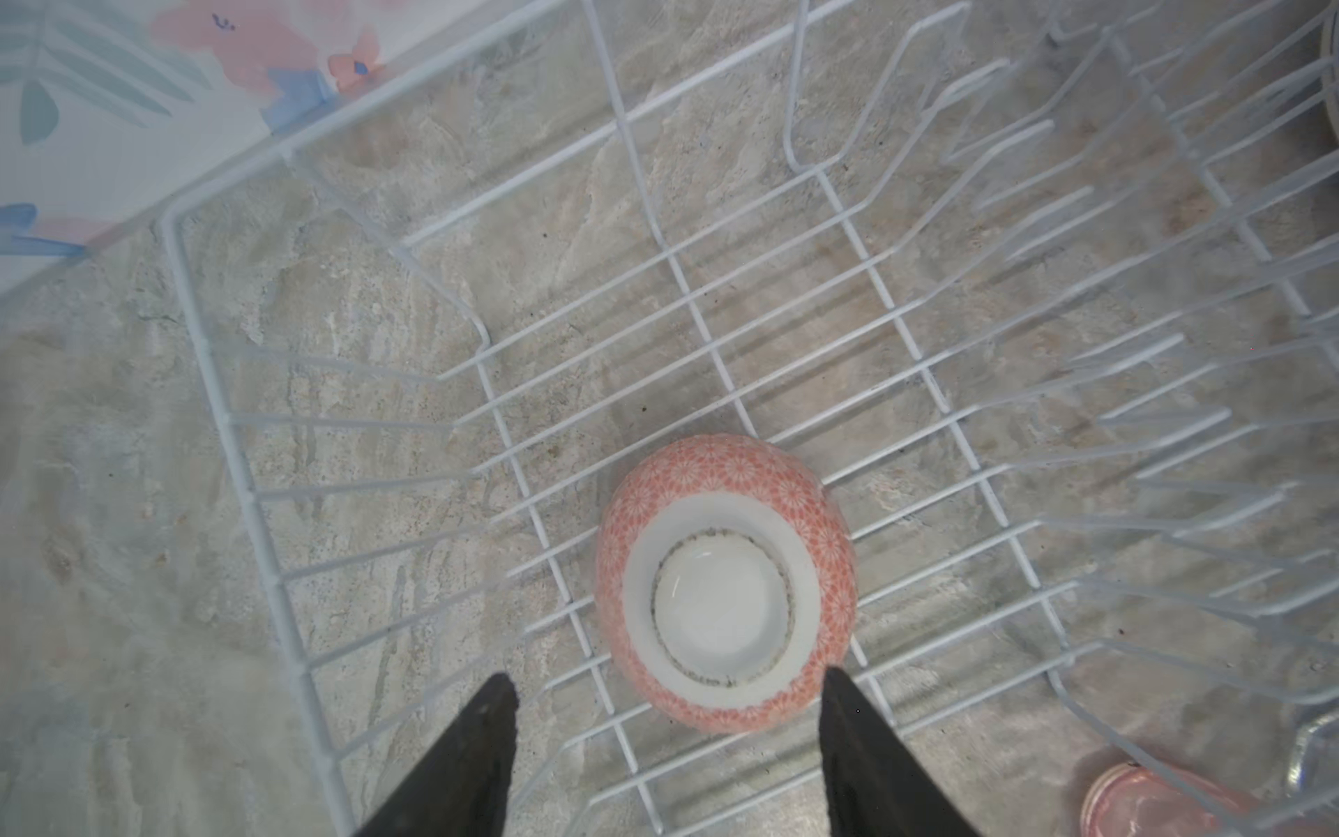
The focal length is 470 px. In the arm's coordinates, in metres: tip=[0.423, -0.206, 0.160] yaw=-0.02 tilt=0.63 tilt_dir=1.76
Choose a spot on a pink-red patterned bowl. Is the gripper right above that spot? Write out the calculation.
Pink-red patterned bowl: pixel (722, 553)
Where the gripper would land: (682, 624)
Error right in the image ~ 0.015 m
Error up in the image ~ 0.022 m
Image right, in the arm's axes = (cos(yaw), sin(yaw)) = (cos(-0.02), sin(-0.02)) = (1.000, -0.020)
Image up, in the arm's axes = (-sin(yaw), cos(yaw)) = (0.020, 1.000)
Move = error right * image right + error up * image up = 0.015 * (1.000, -0.020) + 0.022 * (0.020, 1.000) = (0.015, 0.022) m
Goal = tip + move = (0.423, -0.206) + (0.015, 0.022) = (0.438, -0.184) m
Length of the move = sqrt(0.015**2 + 0.022**2) = 0.027 m
Lined up (within 0.02 m)? 0.027 >= 0.02, so no
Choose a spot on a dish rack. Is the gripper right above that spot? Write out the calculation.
Dish rack: pixel (992, 286)
Where the gripper would land: (682, 624)
Error right in the image ~ 0.151 m
Error up in the image ~ 0.138 m
Image right, in the arm's axes = (cos(yaw), sin(yaw)) = (cos(-0.02), sin(-0.02)) = (1.000, -0.020)
Image up, in the arm's axes = (-sin(yaw), cos(yaw)) = (0.020, 1.000)
Move = error right * image right + error up * image up = 0.151 * (1.000, -0.020) + 0.138 * (0.020, 1.000) = (0.154, 0.135) m
Goal = tip + move = (0.423, -0.206) + (0.154, 0.135) = (0.577, -0.071) m
Length of the move = sqrt(0.154**2 + 0.135**2) = 0.205 m
Lined up (within 0.02 m)? 0.205 >= 0.02, so no
